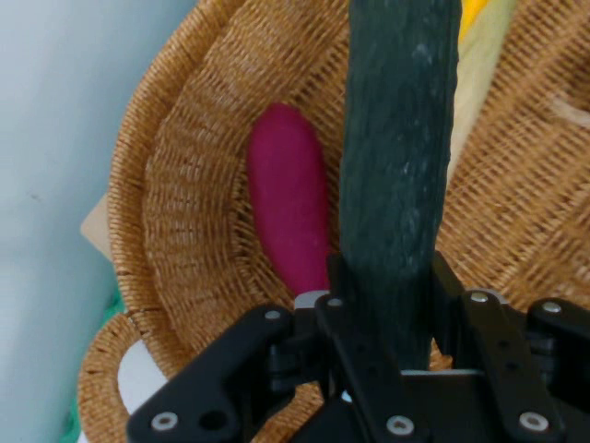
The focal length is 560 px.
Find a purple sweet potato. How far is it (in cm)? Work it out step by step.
Pixel: (288, 208)
Opposite edges: (249, 201), (328, 196)
Span in pixels = sqrt((328 - 249)**2 + (201 - 196)**2) = 79 px
Real span ~ 4.5 cm
Depth = focal length * real span / span in pixels = 560 * 4.5 / 79 = 31.9 cm
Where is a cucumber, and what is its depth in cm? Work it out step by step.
Pixel: (398, 166)
Opposite edges: (340, 178), (446, 184)
Span in pixels = sqrt((446 - 340)**2 + (184 - 178)**2) = 106 px
Real span ~ 3.3 cm
Depth = focal length * real span / span in pixels = 560 * 3.3 / 106 = 17.4 cm
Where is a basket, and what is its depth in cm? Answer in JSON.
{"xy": [175, 184], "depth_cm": 33.3}
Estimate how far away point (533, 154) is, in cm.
31.9
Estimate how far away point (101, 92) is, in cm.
47.5
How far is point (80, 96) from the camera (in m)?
0.466
